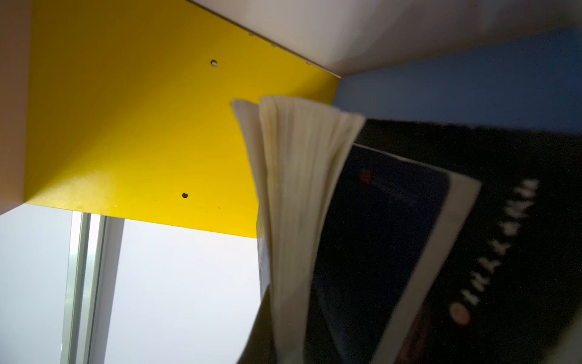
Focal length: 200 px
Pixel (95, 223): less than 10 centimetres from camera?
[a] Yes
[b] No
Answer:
[b] No
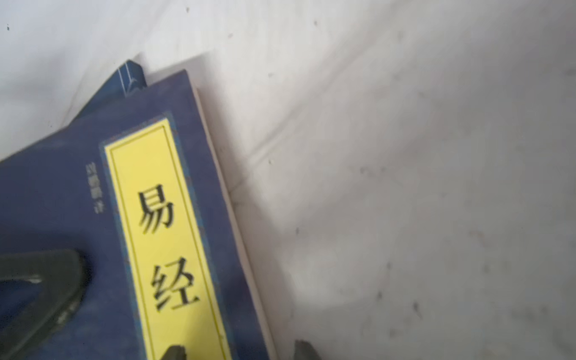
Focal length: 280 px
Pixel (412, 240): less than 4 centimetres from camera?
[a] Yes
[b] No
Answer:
[b] No
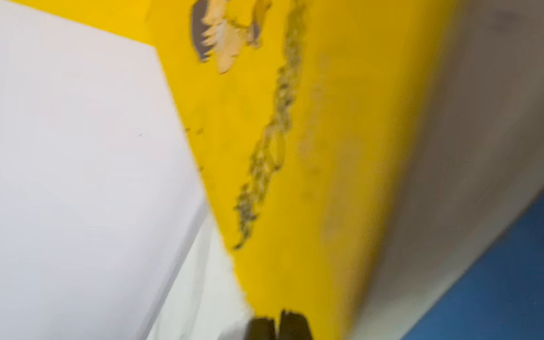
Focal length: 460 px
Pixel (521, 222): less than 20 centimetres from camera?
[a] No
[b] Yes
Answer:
[b] Yes
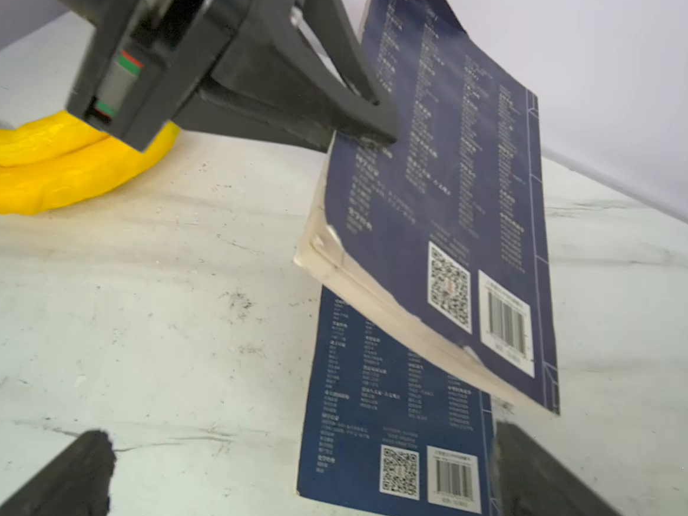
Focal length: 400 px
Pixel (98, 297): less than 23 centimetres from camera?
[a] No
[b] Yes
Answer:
[a] No
